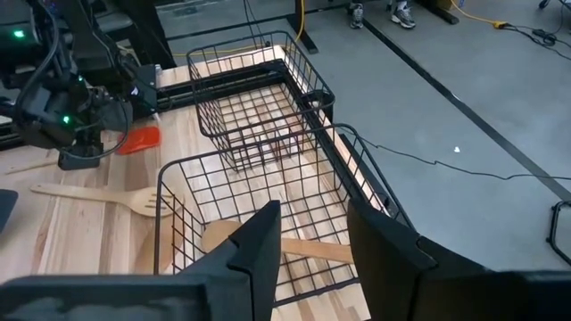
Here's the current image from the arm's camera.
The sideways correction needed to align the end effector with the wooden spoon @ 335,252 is 5 cm to the right.
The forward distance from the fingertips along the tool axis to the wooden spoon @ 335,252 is 21 cm.
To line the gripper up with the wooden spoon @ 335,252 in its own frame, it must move 18 cm down.
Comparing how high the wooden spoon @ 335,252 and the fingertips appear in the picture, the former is lower.
